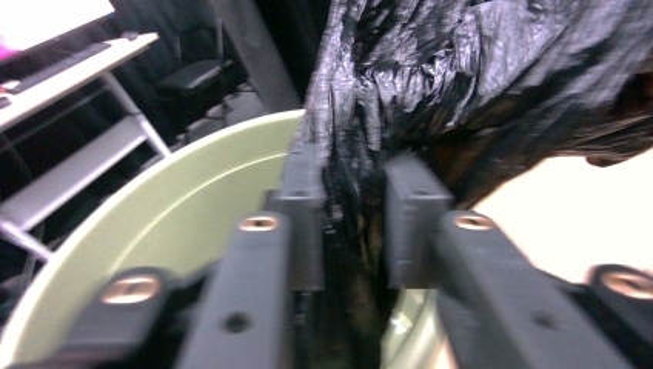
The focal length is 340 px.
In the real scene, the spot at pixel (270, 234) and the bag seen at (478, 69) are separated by 6.6 cm, point to point.
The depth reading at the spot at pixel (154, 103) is 200.2 cm.
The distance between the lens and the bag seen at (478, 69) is 8.5 cm.
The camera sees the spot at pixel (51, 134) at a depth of 163.2 cm.
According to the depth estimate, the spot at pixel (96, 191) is 183.3 cm from the camera.
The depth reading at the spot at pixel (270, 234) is 7.4 cm.
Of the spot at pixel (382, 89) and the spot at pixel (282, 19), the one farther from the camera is the spot at pixel (282, 19).
